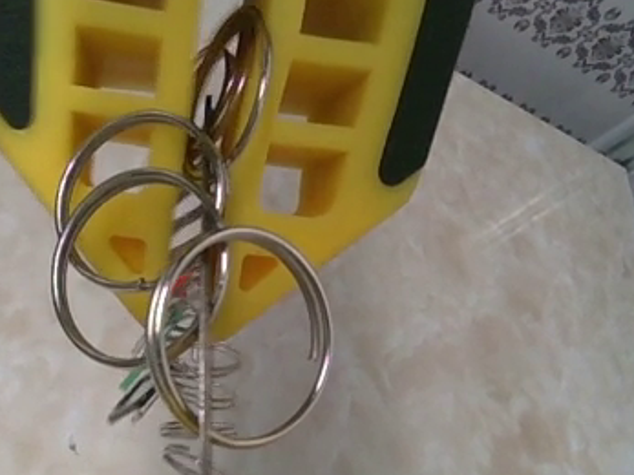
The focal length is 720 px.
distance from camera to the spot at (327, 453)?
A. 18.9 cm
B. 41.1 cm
B.
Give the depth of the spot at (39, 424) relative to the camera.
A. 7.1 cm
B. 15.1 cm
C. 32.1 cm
C.
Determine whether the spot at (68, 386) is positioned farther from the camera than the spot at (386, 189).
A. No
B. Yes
B.
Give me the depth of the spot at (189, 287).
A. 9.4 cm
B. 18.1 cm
A.
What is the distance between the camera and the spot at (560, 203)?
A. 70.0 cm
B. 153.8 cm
A.
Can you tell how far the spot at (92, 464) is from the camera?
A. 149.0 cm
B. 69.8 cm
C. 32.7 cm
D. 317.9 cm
C.
